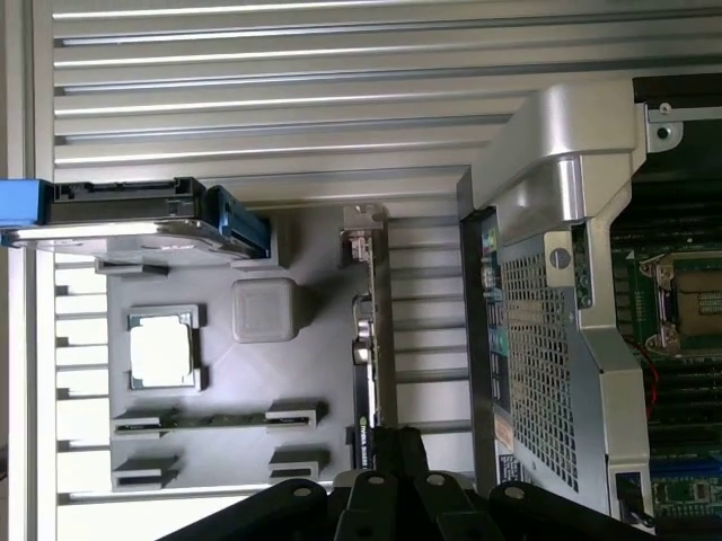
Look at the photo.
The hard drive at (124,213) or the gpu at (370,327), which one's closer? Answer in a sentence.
Comparing how far the gpu at (370,327) and the hard drive at (124,213) are from the camera, the nearer is the hard drive.

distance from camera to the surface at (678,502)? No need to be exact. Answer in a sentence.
Looking through the camera, the surface at (678,502) is about 32 cm away.

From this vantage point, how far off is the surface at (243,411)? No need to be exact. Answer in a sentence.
Relative to the camera, the surface at (243,411) sits at a depth of 34 cm.

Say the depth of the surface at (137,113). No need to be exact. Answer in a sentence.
The camera is separated from the surface at (137,113) by 36 cm.

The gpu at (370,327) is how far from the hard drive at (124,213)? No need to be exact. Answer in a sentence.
In the real scene, the hard drive at (124,213) and the gpu at (370,327) are separated by 14 cm, point to point.

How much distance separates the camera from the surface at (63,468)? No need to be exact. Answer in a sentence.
The photo places the surface at (63,468) at a depth of 34 cm.

